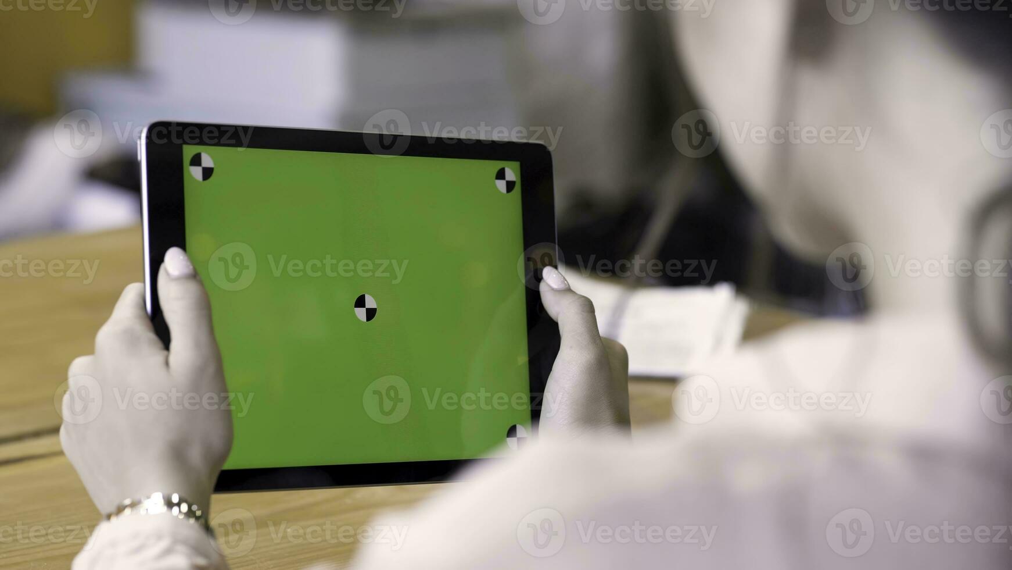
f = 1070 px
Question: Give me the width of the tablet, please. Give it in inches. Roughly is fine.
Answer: 9 inches

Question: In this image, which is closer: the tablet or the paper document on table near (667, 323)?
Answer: The tablet

